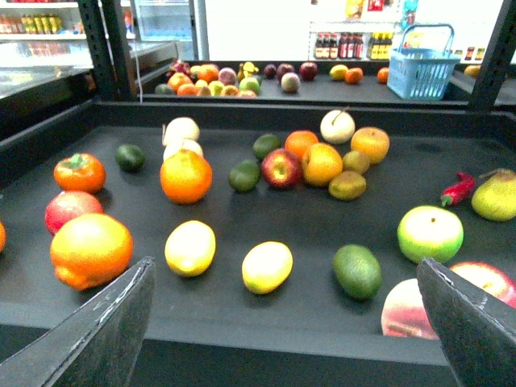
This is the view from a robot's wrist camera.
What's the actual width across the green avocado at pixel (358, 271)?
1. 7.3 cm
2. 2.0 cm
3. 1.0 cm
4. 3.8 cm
1
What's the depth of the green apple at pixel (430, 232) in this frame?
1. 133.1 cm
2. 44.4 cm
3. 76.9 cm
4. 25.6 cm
2
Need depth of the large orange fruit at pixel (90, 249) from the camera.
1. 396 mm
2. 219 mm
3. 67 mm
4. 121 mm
1
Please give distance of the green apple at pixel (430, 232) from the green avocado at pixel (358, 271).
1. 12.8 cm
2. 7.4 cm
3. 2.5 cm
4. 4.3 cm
1
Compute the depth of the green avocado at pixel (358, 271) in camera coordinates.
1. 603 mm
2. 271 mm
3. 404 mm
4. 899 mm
3
